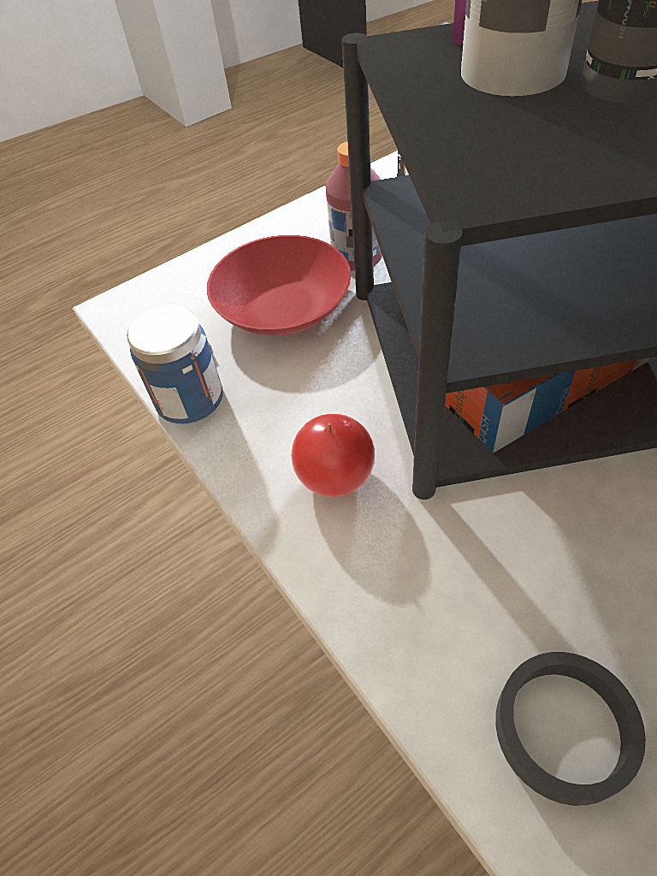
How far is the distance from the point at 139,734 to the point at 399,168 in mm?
1115

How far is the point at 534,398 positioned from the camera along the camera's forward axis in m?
0.546

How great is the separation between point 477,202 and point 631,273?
0.709 ft

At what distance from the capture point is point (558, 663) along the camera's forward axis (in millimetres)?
451

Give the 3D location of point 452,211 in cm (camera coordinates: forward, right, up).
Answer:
(36.9, 7.2, 13.2)

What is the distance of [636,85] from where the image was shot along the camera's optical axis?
41.8cm

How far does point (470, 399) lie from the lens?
1.857ft

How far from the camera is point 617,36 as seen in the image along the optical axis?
402mm

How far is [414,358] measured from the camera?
2.159 ft

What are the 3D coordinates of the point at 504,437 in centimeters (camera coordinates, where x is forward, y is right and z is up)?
(56.8, 15.8, 0.0)

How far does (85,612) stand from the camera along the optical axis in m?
1.391

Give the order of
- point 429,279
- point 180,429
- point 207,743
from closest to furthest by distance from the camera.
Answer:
point 429,279 → point 180,429 → point 207,743

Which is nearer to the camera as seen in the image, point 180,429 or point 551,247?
point 551,247

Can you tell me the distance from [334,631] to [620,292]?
0.355 m

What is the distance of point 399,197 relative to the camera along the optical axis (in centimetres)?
60.9

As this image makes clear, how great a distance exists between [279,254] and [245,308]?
0.083 metres

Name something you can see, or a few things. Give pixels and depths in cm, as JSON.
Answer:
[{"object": "bowl", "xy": [279, 284], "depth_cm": 75.9}]

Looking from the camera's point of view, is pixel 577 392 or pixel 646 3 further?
pixel 577 392
